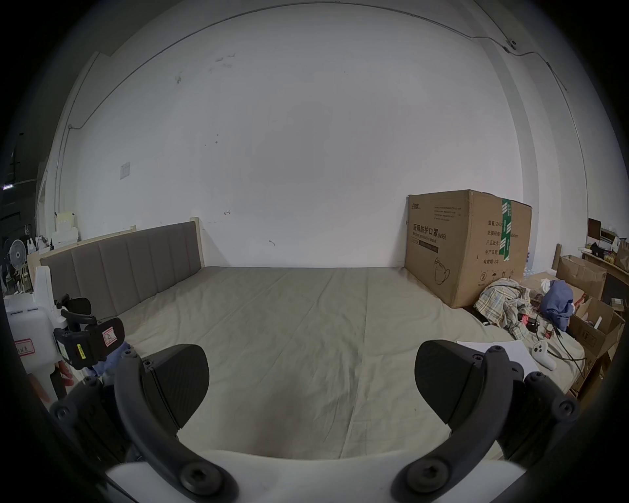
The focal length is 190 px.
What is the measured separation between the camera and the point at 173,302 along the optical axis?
706mm

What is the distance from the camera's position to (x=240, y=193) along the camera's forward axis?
119.4 cm

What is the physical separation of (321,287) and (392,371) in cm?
57.7

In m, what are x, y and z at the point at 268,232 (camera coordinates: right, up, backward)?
(-0.318, 0.131, -1.247)

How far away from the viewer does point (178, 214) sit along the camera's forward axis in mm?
1258

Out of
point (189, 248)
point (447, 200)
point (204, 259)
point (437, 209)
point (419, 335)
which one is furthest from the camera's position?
point (204, 259)

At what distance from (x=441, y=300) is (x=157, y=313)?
129.2 centimetres

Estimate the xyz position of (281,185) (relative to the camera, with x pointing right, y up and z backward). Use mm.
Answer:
(-220, 438, -1169)

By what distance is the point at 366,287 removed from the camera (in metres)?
0.907

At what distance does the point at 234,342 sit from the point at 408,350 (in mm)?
527

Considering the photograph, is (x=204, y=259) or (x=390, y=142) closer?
(x=390, y=142)

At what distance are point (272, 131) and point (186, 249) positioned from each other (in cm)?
100.4

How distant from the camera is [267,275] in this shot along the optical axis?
3.610 feet

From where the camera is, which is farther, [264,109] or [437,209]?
[264,109]

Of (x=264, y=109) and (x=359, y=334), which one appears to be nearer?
(x=359, y=334)

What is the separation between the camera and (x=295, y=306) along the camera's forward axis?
2.436 feet

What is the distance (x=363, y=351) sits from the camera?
47.0 cm

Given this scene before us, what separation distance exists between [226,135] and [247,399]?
1.501m

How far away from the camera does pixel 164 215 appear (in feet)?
4.161

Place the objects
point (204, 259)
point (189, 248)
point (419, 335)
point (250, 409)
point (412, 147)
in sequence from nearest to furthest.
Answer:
point (250, 409)
point (419, 335)
point (412, 147)
point (189, 248)
point (204, 259)

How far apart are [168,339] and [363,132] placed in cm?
148.0

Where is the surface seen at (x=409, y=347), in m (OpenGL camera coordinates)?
(0.282, -0.284, -0.461)

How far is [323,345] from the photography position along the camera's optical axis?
50.6 centimetres
